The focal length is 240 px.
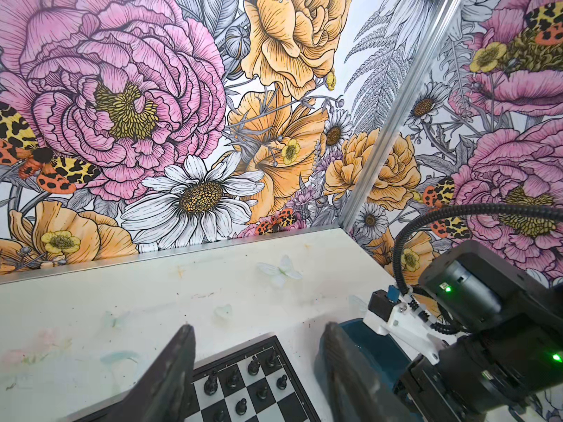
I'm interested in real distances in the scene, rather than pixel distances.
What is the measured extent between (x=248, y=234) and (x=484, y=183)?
24.17 inches

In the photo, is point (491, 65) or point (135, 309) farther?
point (491, 65)

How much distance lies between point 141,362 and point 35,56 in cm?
45.4

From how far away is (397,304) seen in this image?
1.133 feet

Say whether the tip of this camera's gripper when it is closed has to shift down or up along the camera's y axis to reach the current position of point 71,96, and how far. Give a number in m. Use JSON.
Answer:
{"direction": "up", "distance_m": 0.217}

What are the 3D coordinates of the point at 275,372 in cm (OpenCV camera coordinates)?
(-1.3, 25.2, 40.5)

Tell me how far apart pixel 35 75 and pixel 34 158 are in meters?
0.124

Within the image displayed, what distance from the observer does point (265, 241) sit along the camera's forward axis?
705 mm

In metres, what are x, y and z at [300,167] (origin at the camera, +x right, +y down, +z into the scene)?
(0.051, -0.117, 0.686)

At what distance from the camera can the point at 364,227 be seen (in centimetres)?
90.7

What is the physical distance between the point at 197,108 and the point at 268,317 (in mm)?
426

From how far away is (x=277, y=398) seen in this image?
1.235 ft

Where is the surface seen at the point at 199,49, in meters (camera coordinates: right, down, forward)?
(-0.147, -0.269, 0.401)

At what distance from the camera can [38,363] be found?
1.067ft

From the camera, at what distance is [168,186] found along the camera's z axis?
501 mm

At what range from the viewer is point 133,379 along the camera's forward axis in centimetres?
34.9

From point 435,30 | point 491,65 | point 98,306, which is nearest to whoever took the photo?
point 98,306

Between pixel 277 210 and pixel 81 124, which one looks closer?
pixel 81 124

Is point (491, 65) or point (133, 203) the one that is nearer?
point (133, 203)

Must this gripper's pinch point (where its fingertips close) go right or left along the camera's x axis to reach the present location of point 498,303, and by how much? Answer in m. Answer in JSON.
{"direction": "right", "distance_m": 0.210}

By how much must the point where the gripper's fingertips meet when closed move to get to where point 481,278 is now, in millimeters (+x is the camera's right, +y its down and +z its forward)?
(198, 12, 151)

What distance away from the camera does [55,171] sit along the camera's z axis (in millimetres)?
378

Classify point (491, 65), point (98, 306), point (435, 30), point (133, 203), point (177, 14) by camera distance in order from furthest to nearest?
point (435, 30)
point (491, 65)
point (133, 203)
point (98, 306)
point (177, 14)

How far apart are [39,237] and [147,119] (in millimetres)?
301

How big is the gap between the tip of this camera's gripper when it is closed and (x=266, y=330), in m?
0.426

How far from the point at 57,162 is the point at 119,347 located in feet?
1.022

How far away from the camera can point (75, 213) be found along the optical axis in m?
0.429
